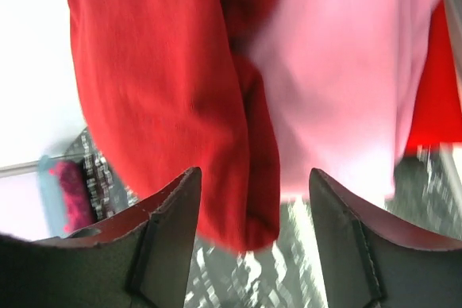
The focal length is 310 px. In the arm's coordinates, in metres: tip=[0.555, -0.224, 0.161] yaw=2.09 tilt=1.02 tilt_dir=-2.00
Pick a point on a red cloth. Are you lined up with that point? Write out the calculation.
Red cloth: at (438, 121)
Spot straight below the gripper: (329, 162)
Gap right in the image ≈ 0.055 m
Gap up in the image ≈ 0.027 m
Image right, in the arm's axes = (cos(yaw), sin(yaw)) = (cos(2.09), sin(2.09)) = (-0.496, 0.868)
Image up, in the arm's axes = (-sin(yaw), cos(yaw)) = (-0.868, -0.496)
Move = gap right × image right + gap up × image up = 0.055 × (-0.496, 0.868) + 0.027 × (-0.868, -0.496) = (-0.051, 0.034) m
Target = tip + move = (0.555, -0.224) + (-0.051, 0.034) = (0.504, -0.190) m
Length of the move = √((-0.051)² + 0.034²) = 0.061 m
Lined up (within 0.02 m)? 0.061 ≥ 0.02, so no
